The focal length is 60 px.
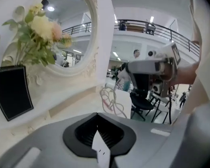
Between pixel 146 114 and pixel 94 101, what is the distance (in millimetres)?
1908

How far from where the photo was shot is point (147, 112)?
1653mm

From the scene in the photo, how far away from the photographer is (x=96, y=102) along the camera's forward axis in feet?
1.291

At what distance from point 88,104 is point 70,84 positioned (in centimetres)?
17.4

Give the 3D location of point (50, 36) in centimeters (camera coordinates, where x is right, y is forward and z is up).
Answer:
(-13.7, 9.4, 12.4)

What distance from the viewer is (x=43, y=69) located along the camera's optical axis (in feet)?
0.585

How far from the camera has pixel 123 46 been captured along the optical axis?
3142 mm

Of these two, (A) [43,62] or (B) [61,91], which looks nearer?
(A) [43,62]

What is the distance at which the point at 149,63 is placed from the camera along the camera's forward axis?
0.114 meters

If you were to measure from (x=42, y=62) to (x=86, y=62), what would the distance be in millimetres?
358

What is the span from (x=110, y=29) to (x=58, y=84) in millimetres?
1069

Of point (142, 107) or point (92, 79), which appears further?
point (142, 107)

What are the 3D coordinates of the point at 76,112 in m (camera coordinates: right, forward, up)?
(-0.138, 0.267, -0.144)

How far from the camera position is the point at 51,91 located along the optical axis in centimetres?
22.0

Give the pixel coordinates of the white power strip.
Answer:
(102,154)

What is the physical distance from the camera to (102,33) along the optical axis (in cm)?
54.7

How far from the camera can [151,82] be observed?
16.4 cm

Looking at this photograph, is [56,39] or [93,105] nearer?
[56,39]
